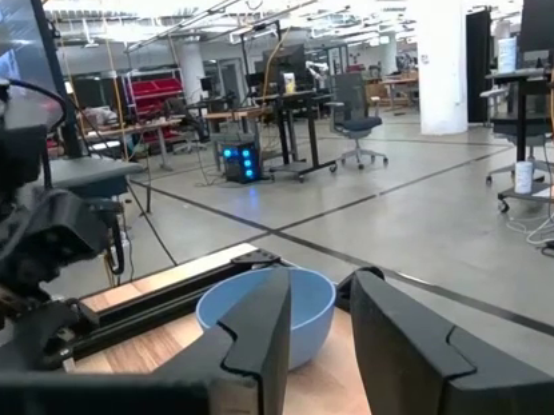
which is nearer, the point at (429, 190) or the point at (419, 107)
the point at (429, 190)
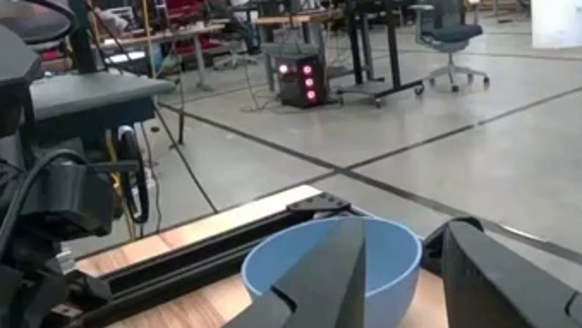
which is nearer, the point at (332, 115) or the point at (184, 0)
the point at (332, 115)
